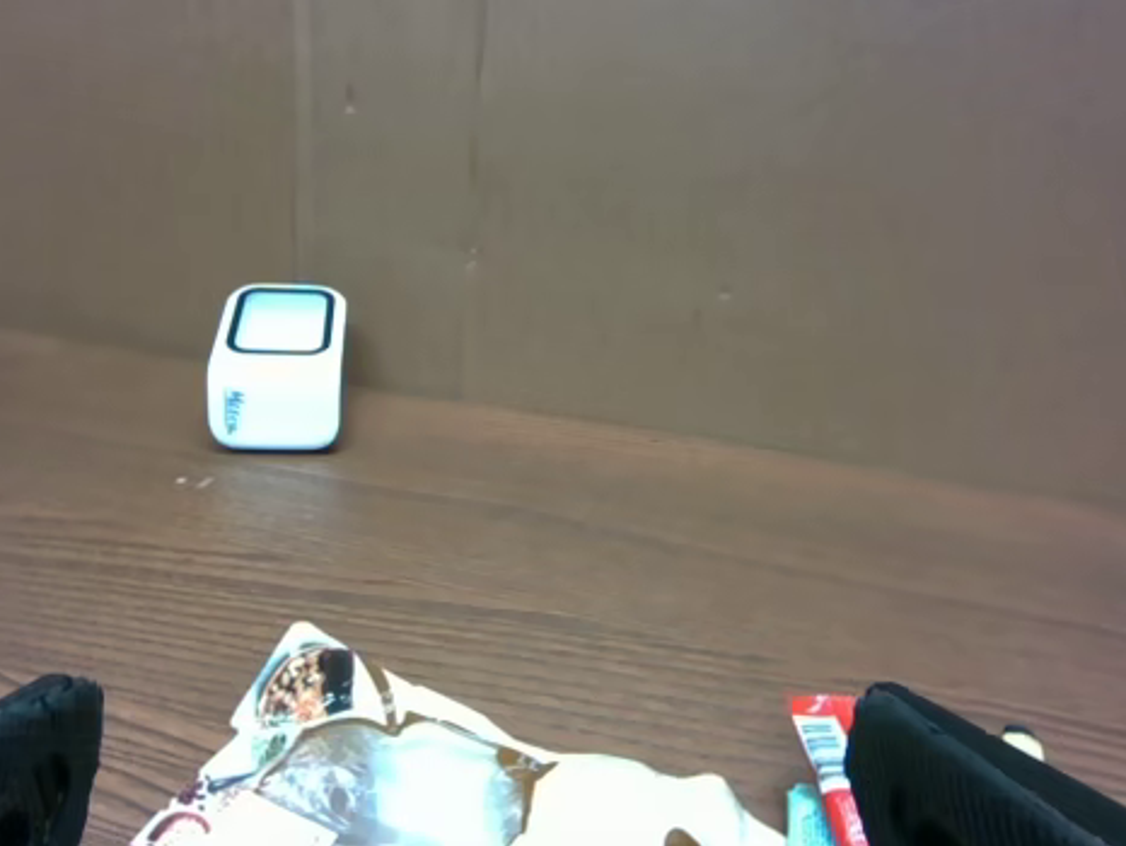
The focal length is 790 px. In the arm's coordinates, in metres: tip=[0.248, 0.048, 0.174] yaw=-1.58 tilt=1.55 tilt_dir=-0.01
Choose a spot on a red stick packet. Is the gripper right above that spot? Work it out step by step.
Red stick packet: at (817, 711)
Where the gripper would land: below the image
Offset right in the image ≈ 0.141 m
Offset up in the image ≈ 0.153 m
Image right, in the arm's axes = (cos(yaw), sin(yaw)) = (cos(-1.58), sin(-1.58)) = (-0.009, -1.000)
Image up, in the arm's axes = (-sin(yaw), cos(yaw)) = (1.000, -0.009)
Move = offset right · image right + offset up · image up = 0.141 · (-0.009, -1.000) + 0.153 · (1.000, -0.009) = (0.152, -0.142) m
Goal = tip + move = (0.248, 0.048) + (0.152, -0.142) = (0.400, -0.094) m
Length of the move = √(0.152² + (-0.142)²) = 0.208 m
Lined up (within 0.02 m)? 0.208 ≥ 0.02, so no
